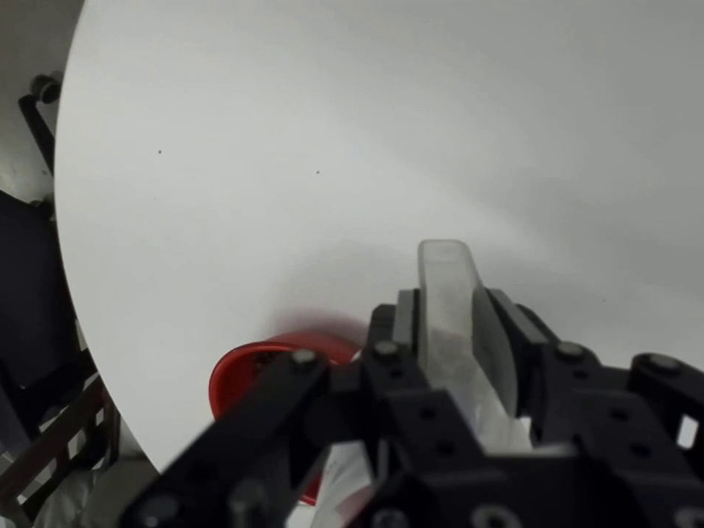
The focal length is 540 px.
Estimate how far from the lens the bowl near (235,373) is. A rough figure will do. Tell me briefly. From where the picture was taken, the bowl near (235,373) is about 41 cm away.
Estimate how far from the lens the spot at (402,26) is. A rough figure will do. Tell me briefly. From where the picture was taken, the spot at (402,26) is about 27 cm away.
Estimate how far from the lens the spot at (136,104) is. A rough figure will do. Tell me briefly. From where the picture was taken, the spot at (136,104) is about 36 cm away.
Estimate how far from the lens the spot at (158,42) is. A rough figure will do. Tell me briefly. From where the picture was taken, the spot at (158,42) is about 33 cm away.
